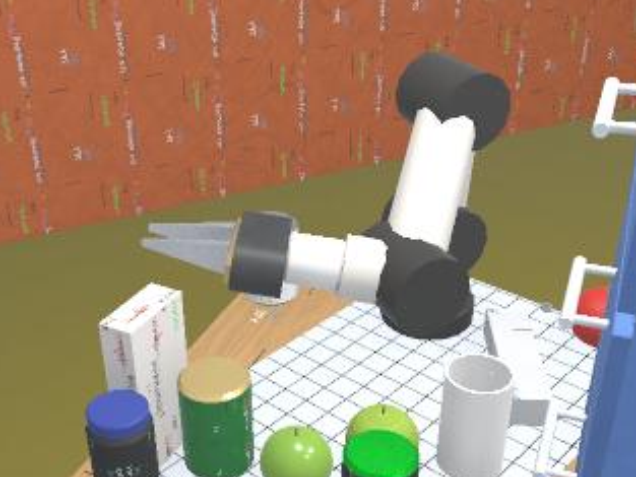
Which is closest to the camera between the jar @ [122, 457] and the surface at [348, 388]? The jar @ [122, 457].
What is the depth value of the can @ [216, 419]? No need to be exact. About 846 mm from the camera.
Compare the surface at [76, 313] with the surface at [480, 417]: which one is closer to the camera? The surface at [480, 417] is nearer the lens.
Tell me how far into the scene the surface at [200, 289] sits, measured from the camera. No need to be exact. The depth is 2902 mm.
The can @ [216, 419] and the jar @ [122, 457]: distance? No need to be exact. The distance is about 103 mm.
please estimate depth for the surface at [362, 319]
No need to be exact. I'd estimate 1162 mm.
